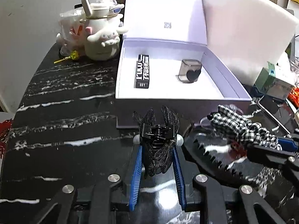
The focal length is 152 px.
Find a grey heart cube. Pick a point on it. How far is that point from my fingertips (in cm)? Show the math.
Where the fingertips would meet: pixel (155, 150), depth: about 13.1 cm
Grey heart cube: pixel (190, 72), depth: about 30.4 cm
Ahead = object depth - fingertip depth = 30.4 - 13.1 = 17.3 cm
Right of the fingertips: about 7.2 cm
Down from the fingertips: about -11.5 cm
Total distance = sqrt(ahead^2 + right^2 + down^2) = sqrt(17.3^2 + 7.2^2 + (-11.5)^2) = 22.0 cm
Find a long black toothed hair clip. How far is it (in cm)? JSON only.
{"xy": [206, 158], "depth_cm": 18.5}
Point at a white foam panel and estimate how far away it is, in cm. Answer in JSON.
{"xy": [243, 30], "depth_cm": 29.1}
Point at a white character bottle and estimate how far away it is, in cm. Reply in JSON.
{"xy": [102, 42], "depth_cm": 30.1}
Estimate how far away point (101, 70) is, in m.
0.33
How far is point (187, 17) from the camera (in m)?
0.35
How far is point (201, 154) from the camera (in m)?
0.19
